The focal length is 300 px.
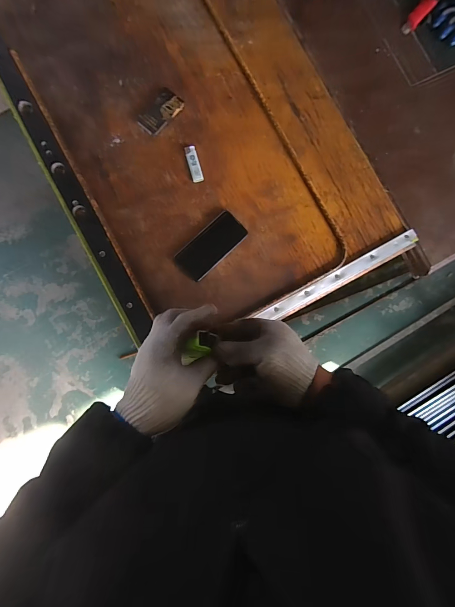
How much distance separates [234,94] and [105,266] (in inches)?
19.09

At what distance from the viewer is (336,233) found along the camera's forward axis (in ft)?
2.203

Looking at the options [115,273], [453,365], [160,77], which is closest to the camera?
[115,273]

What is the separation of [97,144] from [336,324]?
1219mm

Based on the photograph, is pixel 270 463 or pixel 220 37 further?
pixel 220 37

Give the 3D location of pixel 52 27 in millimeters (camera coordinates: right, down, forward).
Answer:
(-390, -617, 678)

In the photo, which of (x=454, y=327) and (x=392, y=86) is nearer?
(x=392, y=86)

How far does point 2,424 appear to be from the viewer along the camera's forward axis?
1.260m

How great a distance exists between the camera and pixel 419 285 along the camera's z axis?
59.61 inches

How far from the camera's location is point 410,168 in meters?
0.714

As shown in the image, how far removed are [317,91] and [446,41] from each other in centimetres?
37.8

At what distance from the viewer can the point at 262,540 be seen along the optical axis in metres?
0.341

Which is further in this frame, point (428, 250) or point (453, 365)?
point (453, 365)

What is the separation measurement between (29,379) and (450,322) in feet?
6.366

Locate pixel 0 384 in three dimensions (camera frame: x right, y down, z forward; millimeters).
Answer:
(-954, 341, 1276)

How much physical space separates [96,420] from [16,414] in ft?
3.998

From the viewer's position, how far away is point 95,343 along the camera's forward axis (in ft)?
4.381

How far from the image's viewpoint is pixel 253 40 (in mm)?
711

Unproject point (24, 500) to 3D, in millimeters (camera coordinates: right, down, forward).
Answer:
(-203, 197, 303)

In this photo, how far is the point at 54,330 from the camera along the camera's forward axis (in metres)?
1.323

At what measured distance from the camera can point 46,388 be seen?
129.1 cm

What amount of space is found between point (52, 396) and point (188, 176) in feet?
3.726

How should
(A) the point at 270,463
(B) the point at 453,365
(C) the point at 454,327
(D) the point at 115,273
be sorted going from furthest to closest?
(C) the point at 454,327
(B) the point at 453,365
(D) the point at 115,273
(A) the point at 270,463
